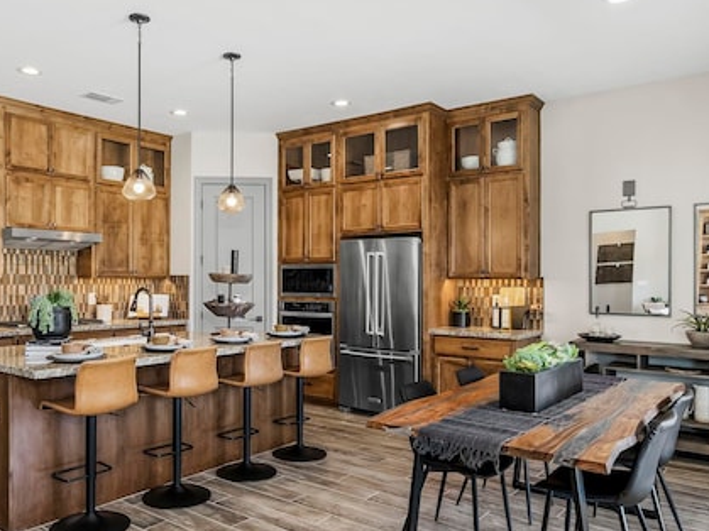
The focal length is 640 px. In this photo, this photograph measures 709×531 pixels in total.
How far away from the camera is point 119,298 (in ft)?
22.8

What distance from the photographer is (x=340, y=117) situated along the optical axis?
6631 millimetres

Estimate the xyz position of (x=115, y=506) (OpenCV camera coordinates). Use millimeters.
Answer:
(-1447, 1464, 3692)

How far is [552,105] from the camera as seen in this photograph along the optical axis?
621cm

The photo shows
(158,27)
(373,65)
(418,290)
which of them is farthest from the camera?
(418,290)

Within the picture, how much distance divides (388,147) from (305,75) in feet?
5.00

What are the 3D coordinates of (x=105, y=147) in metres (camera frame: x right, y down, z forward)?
(-2.70, -1.28, 6.69)

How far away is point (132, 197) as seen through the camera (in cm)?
429

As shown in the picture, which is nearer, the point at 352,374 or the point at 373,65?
the point at 373,65

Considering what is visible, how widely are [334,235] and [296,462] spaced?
2.75m

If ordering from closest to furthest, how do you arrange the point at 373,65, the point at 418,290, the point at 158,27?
the point at 158,27 < the point at 373,65 < the point at 418,290

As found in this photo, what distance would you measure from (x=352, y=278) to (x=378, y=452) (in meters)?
2.02

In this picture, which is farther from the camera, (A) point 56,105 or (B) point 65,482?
(A) point 56,105

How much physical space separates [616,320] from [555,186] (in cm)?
133

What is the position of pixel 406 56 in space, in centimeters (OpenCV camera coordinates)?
(38, -156, 489)

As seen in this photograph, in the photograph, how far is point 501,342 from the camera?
5.75 m

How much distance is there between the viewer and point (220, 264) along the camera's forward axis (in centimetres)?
710

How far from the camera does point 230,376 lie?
4.54 m

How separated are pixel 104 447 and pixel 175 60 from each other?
2887 millimetres

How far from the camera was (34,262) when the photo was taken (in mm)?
6181

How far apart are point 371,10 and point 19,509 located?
11.7 feet

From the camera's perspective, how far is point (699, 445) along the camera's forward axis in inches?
199

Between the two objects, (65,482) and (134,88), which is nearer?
(65,482)
